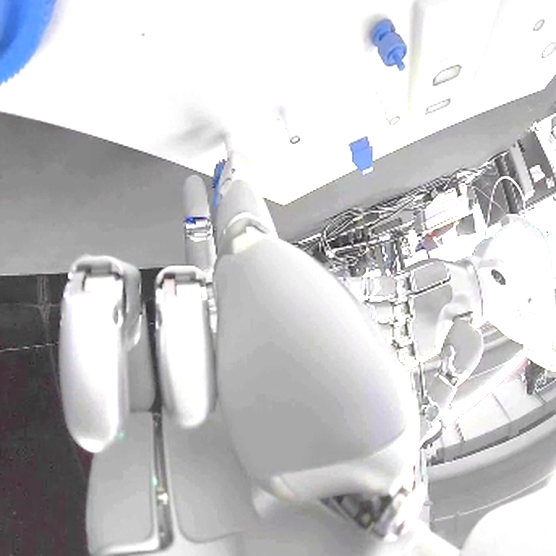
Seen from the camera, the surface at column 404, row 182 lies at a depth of 37.4 centimetres.
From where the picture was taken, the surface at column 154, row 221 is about 21.2 centimetres away.
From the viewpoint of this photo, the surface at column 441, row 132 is 19.6 centimetres away.
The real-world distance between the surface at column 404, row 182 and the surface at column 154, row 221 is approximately 43.3 centimetres.
